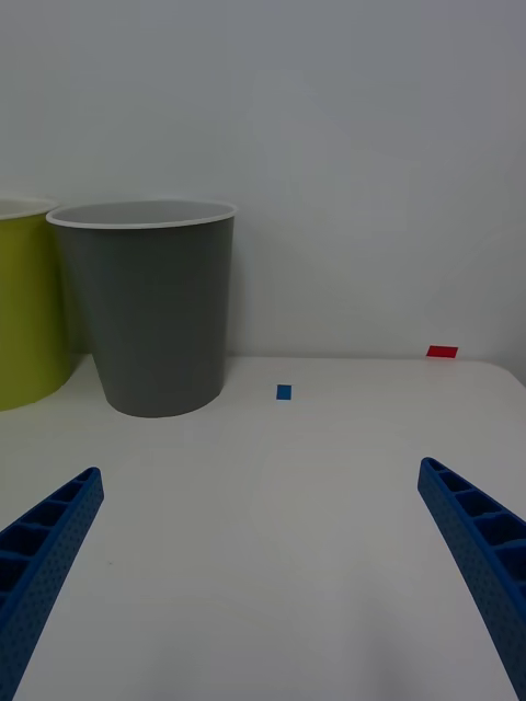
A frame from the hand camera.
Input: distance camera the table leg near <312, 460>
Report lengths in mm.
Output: No table leg in this image.
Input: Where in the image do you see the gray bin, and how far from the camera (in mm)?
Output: <150, 308>, 451 mm
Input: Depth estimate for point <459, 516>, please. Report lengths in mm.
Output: 117 mm.
